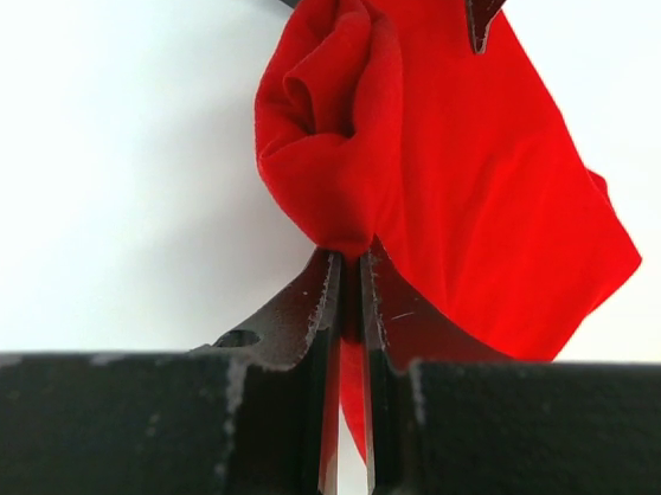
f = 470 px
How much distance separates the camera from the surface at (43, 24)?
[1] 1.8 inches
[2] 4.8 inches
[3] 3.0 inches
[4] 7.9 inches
4
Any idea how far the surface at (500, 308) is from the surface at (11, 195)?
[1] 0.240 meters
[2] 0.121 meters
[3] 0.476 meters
1
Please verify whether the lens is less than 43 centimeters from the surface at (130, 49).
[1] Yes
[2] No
1
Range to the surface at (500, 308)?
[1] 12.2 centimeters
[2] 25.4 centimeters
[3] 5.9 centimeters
2
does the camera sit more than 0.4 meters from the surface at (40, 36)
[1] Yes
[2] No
2
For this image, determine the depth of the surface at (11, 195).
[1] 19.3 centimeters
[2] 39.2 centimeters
1
